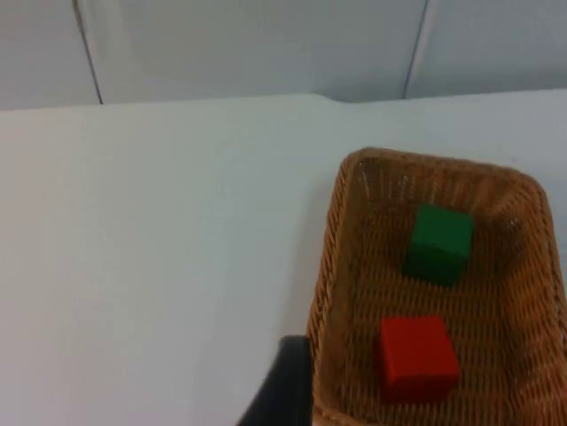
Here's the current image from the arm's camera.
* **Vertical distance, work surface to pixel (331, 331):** 1.9 inches
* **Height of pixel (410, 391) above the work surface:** 1.3 inches
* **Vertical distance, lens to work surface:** 16.6 inches
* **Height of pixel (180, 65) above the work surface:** 1.9 inches
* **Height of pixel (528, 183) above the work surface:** 2.6 inches
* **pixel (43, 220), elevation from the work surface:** 0.0 inches
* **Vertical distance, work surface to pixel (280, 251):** 0.0 inches
